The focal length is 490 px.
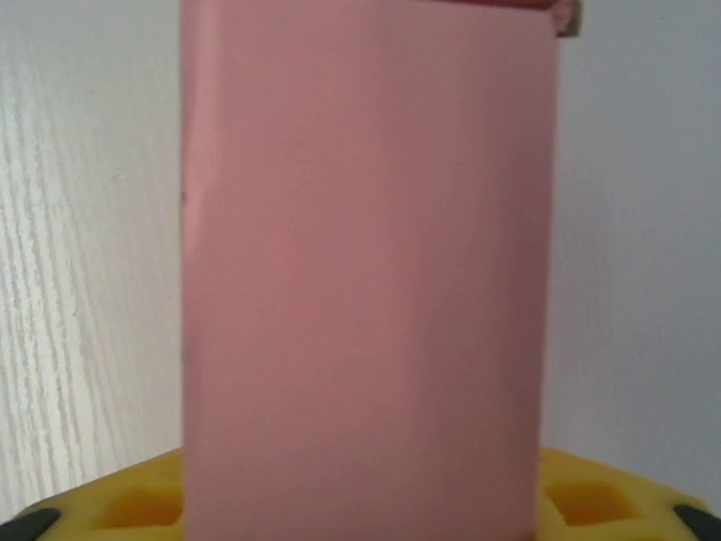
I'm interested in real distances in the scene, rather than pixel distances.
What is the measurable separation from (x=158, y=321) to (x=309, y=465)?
10.4 cm

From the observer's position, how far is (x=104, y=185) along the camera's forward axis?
0.448 ft

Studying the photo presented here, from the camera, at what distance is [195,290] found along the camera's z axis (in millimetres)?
52

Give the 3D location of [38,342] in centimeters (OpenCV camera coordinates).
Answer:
(-9.2, 2.1, 13.7)

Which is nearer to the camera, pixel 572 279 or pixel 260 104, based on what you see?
pixel 260 104

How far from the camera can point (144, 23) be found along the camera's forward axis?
13.5 cm

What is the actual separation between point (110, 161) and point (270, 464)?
0.116 metres

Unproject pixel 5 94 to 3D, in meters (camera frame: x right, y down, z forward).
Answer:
(-0.097, -0.048, 0.131)

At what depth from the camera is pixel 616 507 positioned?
6.6 cm

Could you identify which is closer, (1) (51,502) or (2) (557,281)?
(1) (51,502)

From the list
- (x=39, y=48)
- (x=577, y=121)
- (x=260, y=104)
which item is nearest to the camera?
(x=260, y=104)

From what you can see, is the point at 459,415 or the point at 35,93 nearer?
the point at 459,415

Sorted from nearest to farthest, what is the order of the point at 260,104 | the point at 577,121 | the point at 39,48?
the point at 260,104 < the point at 39,48 < the point at 577,121

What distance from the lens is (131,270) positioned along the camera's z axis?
14.0 cm

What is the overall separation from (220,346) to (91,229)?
10.7cm

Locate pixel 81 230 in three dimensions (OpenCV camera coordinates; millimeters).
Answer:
(-79, -11, 137)

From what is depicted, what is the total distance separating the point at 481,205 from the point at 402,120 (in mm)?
13

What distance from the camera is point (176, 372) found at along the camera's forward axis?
14.4 centimetres

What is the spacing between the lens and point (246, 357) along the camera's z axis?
5.2 cm

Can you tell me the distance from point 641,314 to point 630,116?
0.066 m

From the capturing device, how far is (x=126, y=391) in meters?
0.142

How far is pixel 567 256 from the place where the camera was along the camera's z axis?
16.0 cm

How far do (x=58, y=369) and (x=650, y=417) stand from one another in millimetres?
192
